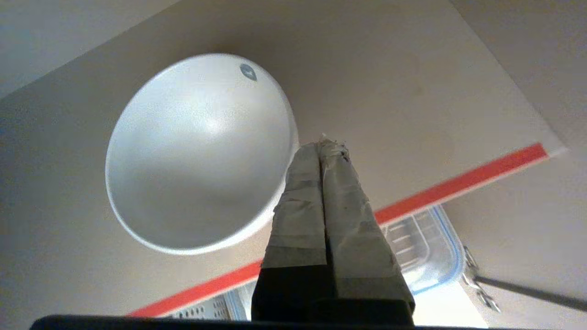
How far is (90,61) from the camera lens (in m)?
0.296

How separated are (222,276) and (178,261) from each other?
0.126 ft

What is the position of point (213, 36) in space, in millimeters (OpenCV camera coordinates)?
(-74, -118, 266)

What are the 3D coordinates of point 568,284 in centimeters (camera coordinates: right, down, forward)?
(20.0, 8.6, 21.5)

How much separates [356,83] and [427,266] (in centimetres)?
24.4

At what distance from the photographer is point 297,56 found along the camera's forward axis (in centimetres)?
23.9

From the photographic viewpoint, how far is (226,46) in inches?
10.24

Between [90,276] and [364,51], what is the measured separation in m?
0.279

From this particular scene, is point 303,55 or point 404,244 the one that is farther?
point 404,244

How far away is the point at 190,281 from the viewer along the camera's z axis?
210 mm

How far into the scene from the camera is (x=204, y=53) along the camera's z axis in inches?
10.46

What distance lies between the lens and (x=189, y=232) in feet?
0.563

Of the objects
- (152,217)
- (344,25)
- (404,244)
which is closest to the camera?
(152,217)

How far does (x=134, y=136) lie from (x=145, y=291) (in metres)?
0.115

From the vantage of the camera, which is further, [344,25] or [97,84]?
[97,84]

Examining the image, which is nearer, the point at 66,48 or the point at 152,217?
the point at 152,217

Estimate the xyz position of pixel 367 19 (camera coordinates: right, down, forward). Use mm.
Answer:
(56, -116, 231)

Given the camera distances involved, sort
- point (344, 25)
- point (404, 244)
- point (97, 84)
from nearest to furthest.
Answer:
1. point (344, 25)
2. point (97, 84)
3. point (404, 244)

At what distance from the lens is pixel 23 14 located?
247 millimetres

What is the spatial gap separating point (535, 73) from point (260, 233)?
0.188 m

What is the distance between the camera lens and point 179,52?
10.72 inches

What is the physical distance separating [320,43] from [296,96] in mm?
49

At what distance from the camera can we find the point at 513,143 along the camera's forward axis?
0.585 feet
